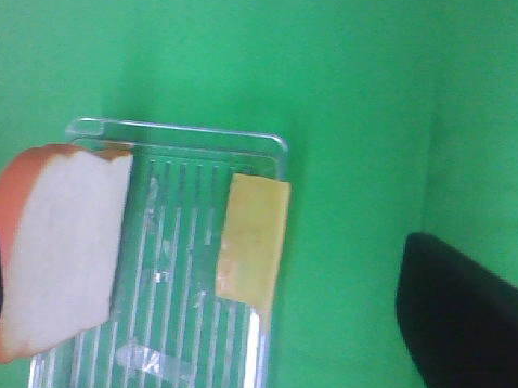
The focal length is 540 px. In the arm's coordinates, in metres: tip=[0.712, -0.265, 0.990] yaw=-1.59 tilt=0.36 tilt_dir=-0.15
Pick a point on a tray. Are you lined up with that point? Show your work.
Tray: at (176, 346)
Where the gripper would land: (176, 172)
Gap right in the image ≈ 0.000 m
Gap up in the image ≈ -0.113 m
Image right, in the arm's axes = (cos(yaw), sin(yaw)) = (cos(-1.59), sin(-1.59)) = (-0.019, -1.000)
Image up, in the arm's axes = (-sin(yaw), cos(yaw)) = (1.000, -0.019)
Move = gap right × image right + gap up × image up = 0.000 × (-0.019, -1.000) + (-0.113) × (1.000, -0.019) = (-0.113, 0.002) m
Goal = tip + move = (0.712, -0.265) + (-0.113, 0.002) = (0.599, -0.263) m
Distance to move = √((-0.113)² + 0.002²) = 0.113 m
Lined up (within 0.02 m)? 0.113 ≥ 0.02, so no
